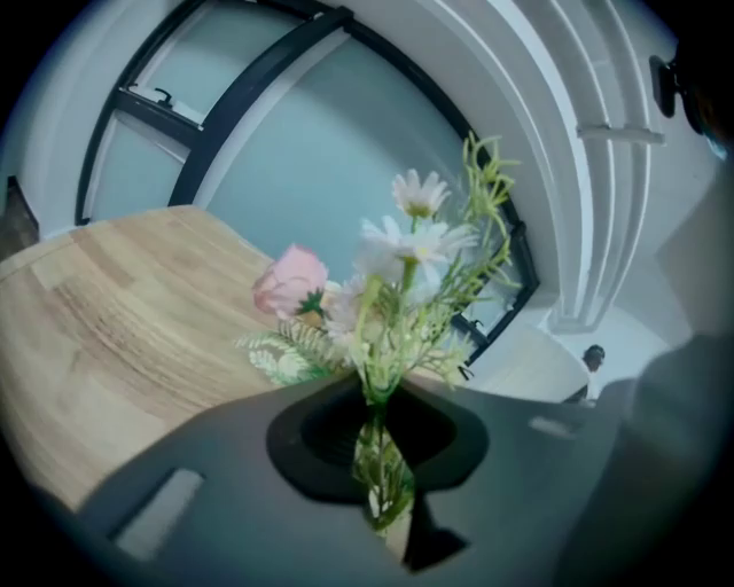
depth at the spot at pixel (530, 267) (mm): 1257
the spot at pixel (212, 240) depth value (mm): 308
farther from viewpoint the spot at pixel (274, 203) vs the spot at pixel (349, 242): spot at pixel (349, 242)
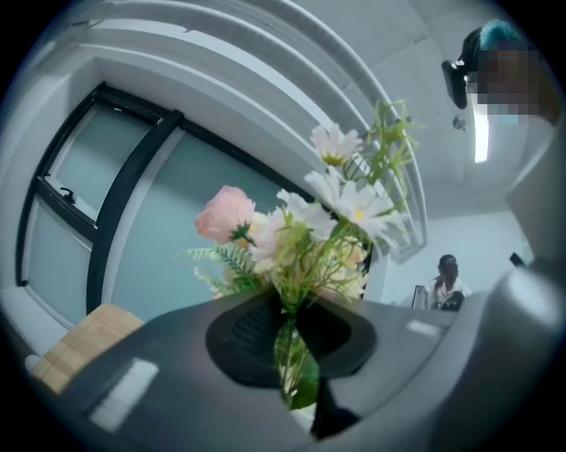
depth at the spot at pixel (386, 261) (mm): 1569
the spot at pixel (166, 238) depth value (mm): 633
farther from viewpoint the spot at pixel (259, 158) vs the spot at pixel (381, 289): spot at pixel (381, 289)
